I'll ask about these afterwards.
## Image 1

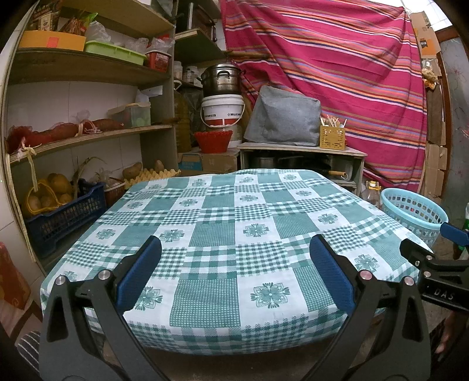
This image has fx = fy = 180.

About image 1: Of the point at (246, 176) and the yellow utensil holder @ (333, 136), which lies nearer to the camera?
the point at (246, 176)

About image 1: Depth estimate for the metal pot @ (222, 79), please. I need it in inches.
41.0 inches

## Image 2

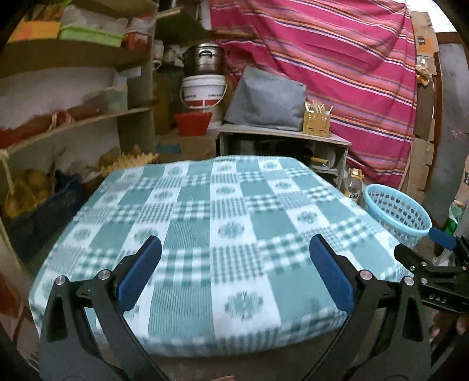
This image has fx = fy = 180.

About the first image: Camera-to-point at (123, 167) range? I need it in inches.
34.3 inches

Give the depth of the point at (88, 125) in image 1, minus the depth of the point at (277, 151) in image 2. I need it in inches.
-26.0 inches

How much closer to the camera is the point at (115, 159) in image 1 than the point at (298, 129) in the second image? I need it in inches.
6.1 inches

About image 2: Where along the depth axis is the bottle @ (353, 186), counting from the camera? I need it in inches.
44.2 inches

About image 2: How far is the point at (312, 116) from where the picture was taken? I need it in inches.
34.5 inches

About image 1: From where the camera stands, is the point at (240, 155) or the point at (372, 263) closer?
the point at (372, 263)

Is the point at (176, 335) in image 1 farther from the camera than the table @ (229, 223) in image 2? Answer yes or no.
no

